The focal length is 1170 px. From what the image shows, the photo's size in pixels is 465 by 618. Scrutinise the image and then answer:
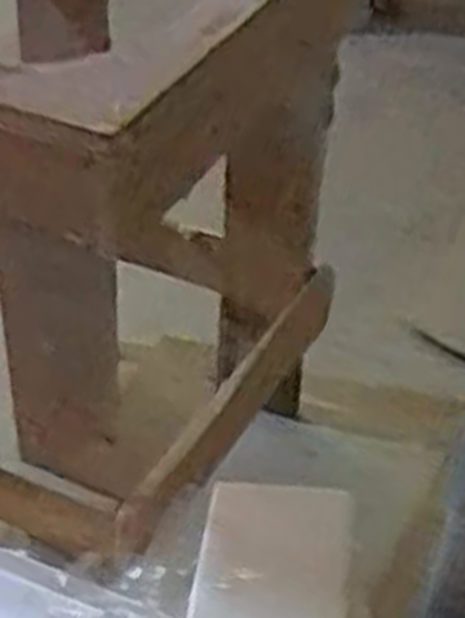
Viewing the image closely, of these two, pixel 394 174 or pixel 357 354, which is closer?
pixel 357 354

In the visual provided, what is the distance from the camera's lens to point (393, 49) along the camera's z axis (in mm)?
2240

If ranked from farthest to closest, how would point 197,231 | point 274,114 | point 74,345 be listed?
point 197,231 → point 274,114 → point 74,345

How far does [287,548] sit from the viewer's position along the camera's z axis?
1.044 m

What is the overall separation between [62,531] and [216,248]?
1.508 ft

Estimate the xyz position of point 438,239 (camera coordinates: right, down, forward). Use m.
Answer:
(0.335, -0.111, 1.960)

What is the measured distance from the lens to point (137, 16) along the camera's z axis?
130.0 cm

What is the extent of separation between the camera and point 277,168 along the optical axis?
4.447 feet

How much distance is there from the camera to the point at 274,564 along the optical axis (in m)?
1.039

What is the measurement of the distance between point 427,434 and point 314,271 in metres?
0.299

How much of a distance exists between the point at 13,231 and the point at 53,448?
0.786 ft

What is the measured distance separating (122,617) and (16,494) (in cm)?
17.8

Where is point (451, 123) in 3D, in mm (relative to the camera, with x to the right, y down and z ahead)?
(383, -320, 2131)

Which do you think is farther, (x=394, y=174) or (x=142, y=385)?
(x=394, y=174)

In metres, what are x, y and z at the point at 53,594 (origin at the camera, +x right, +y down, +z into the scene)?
(-0.172, 0.273, 1.090)

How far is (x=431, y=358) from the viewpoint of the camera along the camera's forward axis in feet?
5.588

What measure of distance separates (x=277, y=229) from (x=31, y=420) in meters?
0.438

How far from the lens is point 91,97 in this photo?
2.908 ft

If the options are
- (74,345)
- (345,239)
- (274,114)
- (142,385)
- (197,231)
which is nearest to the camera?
(74,345)

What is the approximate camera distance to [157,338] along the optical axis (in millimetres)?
1665

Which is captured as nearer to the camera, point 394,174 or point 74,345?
point 74,345

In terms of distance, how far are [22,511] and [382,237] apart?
95.1 centimetres

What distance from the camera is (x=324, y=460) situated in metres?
1.500
